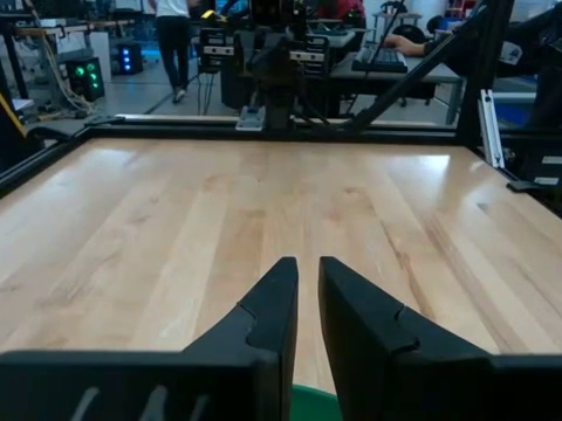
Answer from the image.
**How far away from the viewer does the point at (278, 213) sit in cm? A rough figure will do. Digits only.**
47

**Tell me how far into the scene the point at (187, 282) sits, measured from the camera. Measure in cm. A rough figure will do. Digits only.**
35

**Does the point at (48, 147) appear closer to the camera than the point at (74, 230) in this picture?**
Nope.

